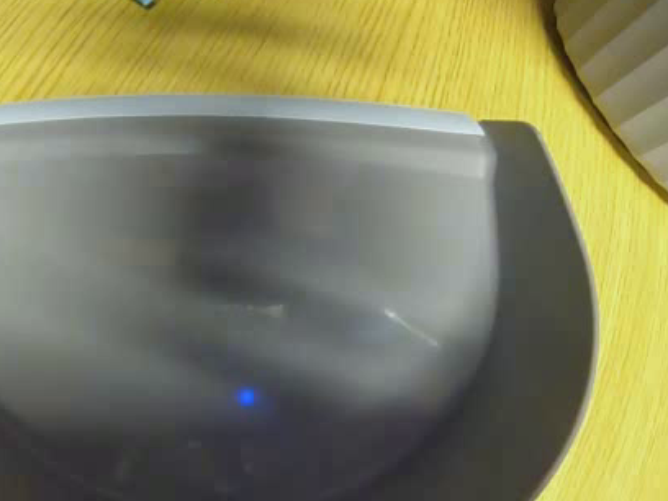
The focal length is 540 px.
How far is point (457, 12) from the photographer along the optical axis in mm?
226

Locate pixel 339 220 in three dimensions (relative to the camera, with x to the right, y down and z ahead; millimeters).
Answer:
(2, -11, 159)

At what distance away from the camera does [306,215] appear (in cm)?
15.8

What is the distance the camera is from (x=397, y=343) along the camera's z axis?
0.153m

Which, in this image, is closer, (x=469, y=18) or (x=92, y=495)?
(x=92, y=495)

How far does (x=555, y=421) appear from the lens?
11.7cm

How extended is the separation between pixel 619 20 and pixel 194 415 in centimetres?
22.9

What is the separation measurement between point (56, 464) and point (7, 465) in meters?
0.016

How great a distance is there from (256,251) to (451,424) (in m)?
0.082

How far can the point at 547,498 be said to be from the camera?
16.5cm

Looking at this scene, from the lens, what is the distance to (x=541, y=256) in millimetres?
149

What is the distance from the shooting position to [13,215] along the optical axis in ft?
0.452

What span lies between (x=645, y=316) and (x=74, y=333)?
21.8cm

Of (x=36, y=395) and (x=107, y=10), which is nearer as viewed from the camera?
(x=36, y=395)

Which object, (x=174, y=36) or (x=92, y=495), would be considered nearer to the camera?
(x=92, y=495)

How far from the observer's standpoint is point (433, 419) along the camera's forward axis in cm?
14.7

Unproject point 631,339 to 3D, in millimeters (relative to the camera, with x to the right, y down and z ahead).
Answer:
(126, 36, 190)

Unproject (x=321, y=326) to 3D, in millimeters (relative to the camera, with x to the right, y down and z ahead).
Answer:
(-3, 25, 151)

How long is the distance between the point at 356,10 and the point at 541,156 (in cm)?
11.6

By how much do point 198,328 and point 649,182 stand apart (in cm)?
21.7

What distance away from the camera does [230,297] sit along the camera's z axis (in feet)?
0.485
